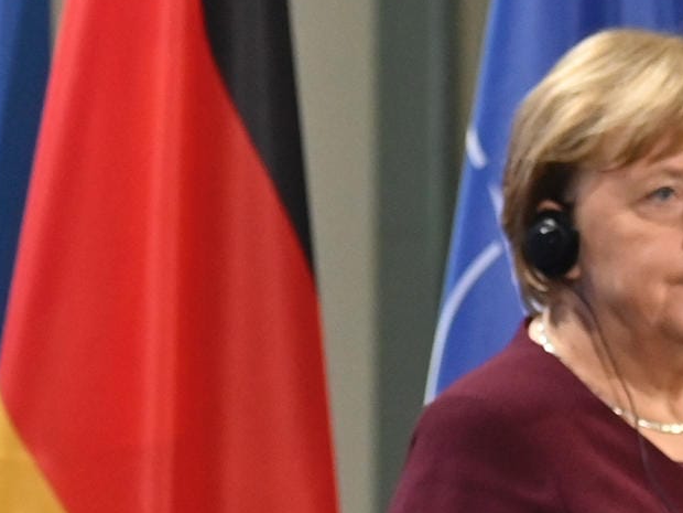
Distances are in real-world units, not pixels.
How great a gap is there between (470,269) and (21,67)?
2.92 feet

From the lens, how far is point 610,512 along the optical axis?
426 cm

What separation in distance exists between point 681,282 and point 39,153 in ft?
2.73

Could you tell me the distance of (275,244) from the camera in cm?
525

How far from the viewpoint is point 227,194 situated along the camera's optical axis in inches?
205

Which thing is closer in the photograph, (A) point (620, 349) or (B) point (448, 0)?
(A) point (620, 349)

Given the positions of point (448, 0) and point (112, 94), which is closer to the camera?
point (112, 94)

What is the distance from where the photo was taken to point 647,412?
4.58 metres

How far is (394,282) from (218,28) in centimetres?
231

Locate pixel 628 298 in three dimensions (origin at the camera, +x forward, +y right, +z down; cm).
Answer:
(449, 28, 4)

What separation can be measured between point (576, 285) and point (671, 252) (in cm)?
16

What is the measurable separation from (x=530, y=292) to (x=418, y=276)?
2.82 metres

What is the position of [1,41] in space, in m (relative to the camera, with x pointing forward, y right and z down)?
(5.01, -0.37, -0.23)

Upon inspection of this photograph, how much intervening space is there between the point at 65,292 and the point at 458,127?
2.58 m

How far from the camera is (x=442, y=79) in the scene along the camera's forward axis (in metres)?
7.36

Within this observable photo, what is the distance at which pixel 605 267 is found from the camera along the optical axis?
14.8 feet

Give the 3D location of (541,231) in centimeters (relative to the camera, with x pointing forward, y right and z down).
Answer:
(452, 20, -2)

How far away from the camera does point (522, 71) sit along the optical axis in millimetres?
5805

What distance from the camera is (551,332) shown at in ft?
15.2

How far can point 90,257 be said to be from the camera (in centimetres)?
496
